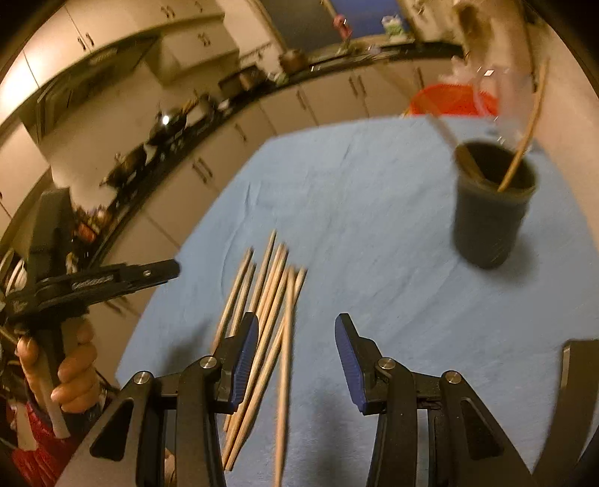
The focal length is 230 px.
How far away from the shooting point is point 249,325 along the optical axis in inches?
4.10

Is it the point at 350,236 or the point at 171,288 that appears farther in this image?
the point at 171,288

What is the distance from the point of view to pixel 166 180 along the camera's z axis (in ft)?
3.05

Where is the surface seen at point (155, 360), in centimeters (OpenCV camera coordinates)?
(-20.7, 15.0, 27.2)

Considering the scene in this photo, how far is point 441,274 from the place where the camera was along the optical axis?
0.19 m

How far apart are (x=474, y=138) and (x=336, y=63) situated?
1.31 m

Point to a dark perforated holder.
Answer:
[490,209]

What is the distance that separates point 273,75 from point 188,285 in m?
2.03

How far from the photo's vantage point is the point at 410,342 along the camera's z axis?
6.63 inches

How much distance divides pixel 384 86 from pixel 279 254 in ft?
4.43

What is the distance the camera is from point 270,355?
21.0 centimetres

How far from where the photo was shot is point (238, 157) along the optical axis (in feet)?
4.28

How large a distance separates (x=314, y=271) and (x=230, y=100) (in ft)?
5.80

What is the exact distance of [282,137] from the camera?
0.58 m

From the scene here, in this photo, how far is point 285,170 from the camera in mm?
440

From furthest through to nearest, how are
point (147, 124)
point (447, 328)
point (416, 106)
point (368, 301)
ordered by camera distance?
point (147, 124) > point (416, 106) > point (368, 301) > point (447, 328)

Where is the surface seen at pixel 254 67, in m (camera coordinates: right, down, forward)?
(-0.297, -1.393, 1.215)

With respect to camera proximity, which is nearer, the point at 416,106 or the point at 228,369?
the point at 228,369
